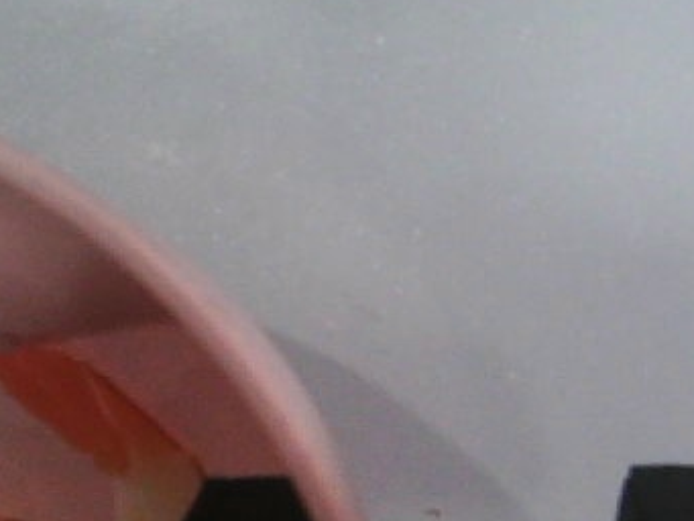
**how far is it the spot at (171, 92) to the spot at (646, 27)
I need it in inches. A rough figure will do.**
3in

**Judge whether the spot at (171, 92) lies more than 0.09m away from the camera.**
yep

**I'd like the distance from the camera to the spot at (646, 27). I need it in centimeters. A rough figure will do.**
14cm

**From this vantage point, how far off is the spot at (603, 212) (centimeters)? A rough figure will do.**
14cm

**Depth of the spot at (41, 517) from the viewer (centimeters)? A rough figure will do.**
15cm

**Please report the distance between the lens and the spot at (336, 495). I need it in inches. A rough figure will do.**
5in

